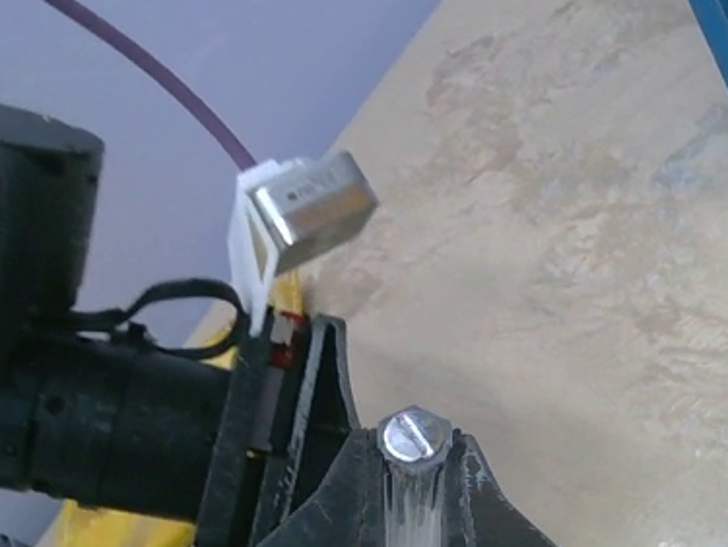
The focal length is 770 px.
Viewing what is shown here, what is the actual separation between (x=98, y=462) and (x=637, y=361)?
0.221 m

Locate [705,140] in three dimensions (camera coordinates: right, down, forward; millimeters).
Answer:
(172, -67, 381)

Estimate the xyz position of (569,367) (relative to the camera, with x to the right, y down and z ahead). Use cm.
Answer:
(9.6, 4.4, 34.8)

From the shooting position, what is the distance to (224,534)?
0.230 m

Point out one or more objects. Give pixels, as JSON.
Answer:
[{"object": "thin clear stick", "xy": [412, 513]}]

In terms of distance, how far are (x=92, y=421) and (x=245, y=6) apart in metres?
0.474

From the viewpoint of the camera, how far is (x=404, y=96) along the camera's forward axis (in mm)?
632

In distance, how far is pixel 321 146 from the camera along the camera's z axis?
2.265 ft

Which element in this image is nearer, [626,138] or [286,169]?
[286,169]

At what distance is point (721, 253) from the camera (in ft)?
1.091

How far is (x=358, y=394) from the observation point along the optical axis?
0.438 metres

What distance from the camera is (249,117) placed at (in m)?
0.653

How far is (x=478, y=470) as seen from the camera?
4.79 inches

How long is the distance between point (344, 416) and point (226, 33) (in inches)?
18.00

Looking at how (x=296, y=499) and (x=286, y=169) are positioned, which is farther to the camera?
(x=286, y=169)

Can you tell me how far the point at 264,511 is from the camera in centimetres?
23.3

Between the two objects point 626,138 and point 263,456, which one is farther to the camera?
point 626,138

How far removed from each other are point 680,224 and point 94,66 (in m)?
0.432
